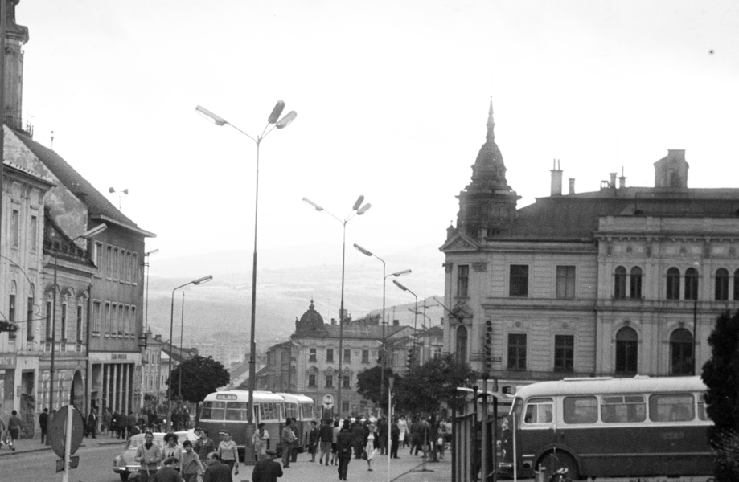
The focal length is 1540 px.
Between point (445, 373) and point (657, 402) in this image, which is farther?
point (445, 373)

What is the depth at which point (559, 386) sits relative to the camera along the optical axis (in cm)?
3941

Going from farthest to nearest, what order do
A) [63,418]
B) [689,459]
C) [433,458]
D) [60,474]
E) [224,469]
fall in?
1. [433,458]
2. [60,474]
3. [689,459]
4. [224,469]
5. [63,418]

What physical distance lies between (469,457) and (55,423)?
6.13 metres

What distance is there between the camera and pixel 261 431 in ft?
195

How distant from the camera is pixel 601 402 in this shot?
1539 inches

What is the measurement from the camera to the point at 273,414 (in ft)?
221

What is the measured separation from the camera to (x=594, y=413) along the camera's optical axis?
3906cm

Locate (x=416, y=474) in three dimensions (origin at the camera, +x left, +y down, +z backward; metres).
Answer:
(-1.57, 7.74, -51.02)

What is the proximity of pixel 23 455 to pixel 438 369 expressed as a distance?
17899 millimetres

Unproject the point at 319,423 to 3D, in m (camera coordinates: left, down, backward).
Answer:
(2.38, 8.75, -73.43)

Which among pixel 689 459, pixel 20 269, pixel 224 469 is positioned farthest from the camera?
pixel 20 269

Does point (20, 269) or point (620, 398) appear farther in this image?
point (20, 269)

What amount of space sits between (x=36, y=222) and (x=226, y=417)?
19.5m

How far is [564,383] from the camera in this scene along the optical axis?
129 feet

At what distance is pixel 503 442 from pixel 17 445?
105ft

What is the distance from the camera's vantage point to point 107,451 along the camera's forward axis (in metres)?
65.3

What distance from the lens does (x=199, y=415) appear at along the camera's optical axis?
6418 cm

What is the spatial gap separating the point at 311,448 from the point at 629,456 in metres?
24.8

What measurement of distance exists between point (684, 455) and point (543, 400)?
3.72 meters

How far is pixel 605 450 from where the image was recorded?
3905 centimetres

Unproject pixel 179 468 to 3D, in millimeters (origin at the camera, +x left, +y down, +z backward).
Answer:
(4037, 4855, -32525)

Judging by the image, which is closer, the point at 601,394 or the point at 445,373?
the point at 601,394
